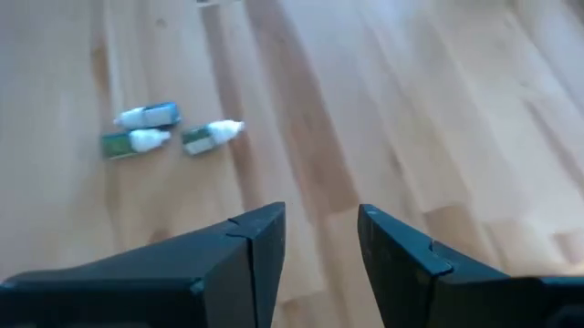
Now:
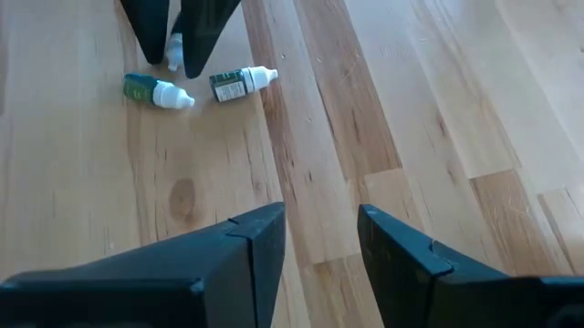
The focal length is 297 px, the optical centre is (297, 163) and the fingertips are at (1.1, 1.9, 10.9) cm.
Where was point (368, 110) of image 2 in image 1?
[328, 152]
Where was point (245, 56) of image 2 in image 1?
[214, 111]
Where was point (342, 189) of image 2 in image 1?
[306, 230]
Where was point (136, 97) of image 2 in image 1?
[114, 151]
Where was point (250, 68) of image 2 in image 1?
[218, 123]
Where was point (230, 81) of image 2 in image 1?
[199, 137]
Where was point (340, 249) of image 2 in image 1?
[306, 287]
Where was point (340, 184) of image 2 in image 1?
[304, 226]
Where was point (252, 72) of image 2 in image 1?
[219, 126]
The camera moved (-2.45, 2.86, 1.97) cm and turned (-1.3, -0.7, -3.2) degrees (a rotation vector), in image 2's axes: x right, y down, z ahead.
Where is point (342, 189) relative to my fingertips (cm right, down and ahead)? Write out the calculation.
In image 1: (306, 230)
Lens distortion: small
Without the rotation = (306, 230) rotated by (1.3, 0.7, 3.2) degrees = (306, 223)
Parallax in x = 306 − 342 = -36 px
Pixels from centre = 306 − 297 = 9 px
Depth = (focal length × move right − pixels from centre × move ahead) / parallax = (297 × (-2.45) − 9 × 1.97) / (-36) = (-727.65 − 17.73) / (-36) = -745.38 / (-36) = 20.7 cm
Right of the camera = (x − centre x) × depth / focal length = (342 − 297) × 20.7 / 297 = 3.1 cm
Down from the camera = (y − centre y) × depth / focal length = (189 − 163) × 20.7 / 297 = 1.8 cm
From the fingertips = (right, down, depth) − fingertips = (3.1, 1.8, 20.7) − (1.1, 1.9, 10.9) = (2.0, -0.1, 9.8) cm
Between the fingers? no
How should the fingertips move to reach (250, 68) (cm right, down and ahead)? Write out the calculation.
In image 1: (218, 123)
Lens distortion: small
Without the rotation = (218, 123) rotated by (1.3, 0.7, 3.2) degrees = (224, 112)
Parallax in y = 112 − 68 = 44 px
Pixels from centre = 112 − 163 = -51 px
Depth = (focal length × move down − pixels from centre × move ahead) / parallax = (297 × 2.86 − (-51) × 1.97) / 44 = (849.42 − (-100.47)) / 44 = 949.89 / 44 = 21.6 cm
Right of the camera = (x − centre x) × depth / focal length = (250 − 297) × 21.6 / 297 = -3.4 cm
Down from the camera = (y − centre y) × depth / focal length = (68 − 163) × 21.6 / 297 = -6.9 cm
From the fingertips = (right, down, depth) − fingertips = (-3.4, -6.9, 21.6) − (1.1, 1.9, 10.9) = (-4.5, -8.8, 10.7) cm
Between the fingers? no
